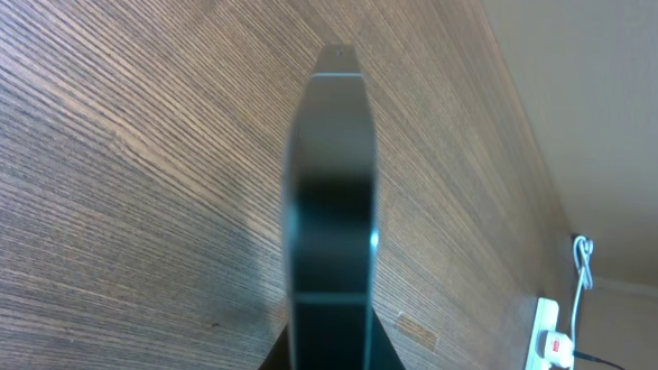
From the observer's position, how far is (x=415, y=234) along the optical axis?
1.117 feet

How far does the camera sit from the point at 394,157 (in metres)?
0.313

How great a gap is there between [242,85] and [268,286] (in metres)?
0.119

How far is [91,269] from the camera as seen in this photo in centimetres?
15.6

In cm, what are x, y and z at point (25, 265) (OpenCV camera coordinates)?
(-11.7, 3.1, 14.0)

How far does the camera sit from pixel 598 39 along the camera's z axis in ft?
1.376

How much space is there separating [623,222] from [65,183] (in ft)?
2.973

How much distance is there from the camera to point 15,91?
0.452ft

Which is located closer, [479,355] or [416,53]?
[416,53]

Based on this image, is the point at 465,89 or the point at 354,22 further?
the point at 465,89

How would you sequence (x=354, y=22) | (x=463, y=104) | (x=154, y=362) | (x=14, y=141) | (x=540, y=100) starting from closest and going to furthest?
(x=14, y=141) → (x=154, y=362) → (x=354, y=22) → (x=463, y=104) → (x=540, y=100)

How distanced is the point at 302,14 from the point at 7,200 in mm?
185

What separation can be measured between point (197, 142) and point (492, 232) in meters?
0.415

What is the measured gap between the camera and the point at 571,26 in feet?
1.372

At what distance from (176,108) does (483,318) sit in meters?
0.446

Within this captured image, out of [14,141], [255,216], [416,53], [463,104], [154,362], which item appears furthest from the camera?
[463,104]

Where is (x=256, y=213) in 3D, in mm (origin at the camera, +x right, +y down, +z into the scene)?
(-43, 17, 214)

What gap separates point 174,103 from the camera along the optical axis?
0.180m

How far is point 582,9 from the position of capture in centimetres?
39.7

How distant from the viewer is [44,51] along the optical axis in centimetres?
14.4

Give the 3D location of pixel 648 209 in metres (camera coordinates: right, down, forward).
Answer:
(0.590, 0.045, 0.649)

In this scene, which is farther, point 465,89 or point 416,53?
point 465,89
